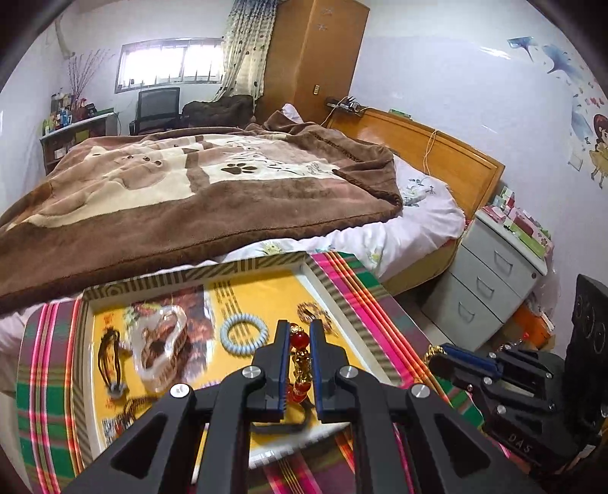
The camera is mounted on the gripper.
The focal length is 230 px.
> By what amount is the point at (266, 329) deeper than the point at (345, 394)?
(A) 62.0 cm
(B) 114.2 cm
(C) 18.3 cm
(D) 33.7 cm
C
